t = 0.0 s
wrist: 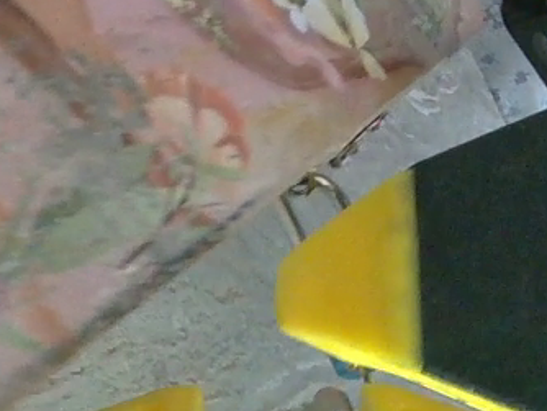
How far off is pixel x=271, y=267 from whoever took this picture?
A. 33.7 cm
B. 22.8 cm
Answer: B
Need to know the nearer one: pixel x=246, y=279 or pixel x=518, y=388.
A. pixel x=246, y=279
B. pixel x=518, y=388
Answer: B
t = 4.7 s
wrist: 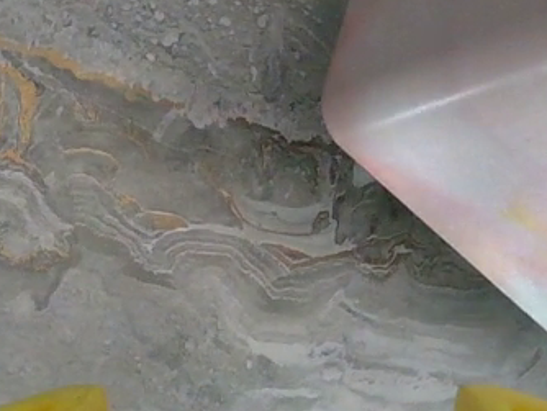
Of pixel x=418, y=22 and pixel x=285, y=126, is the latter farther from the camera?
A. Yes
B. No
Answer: A
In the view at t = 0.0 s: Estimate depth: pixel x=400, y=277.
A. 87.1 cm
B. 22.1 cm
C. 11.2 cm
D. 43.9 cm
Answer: C
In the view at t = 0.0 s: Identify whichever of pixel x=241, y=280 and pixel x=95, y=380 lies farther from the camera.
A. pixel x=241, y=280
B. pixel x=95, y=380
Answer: A
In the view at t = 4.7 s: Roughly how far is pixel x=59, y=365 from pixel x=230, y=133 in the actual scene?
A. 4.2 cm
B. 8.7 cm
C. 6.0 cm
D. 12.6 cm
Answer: B
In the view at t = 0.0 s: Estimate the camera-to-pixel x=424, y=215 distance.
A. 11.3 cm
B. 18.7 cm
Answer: A
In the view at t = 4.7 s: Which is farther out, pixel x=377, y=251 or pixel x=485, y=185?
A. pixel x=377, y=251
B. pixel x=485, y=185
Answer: A
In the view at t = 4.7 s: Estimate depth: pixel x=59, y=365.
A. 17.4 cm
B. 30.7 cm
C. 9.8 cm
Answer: A
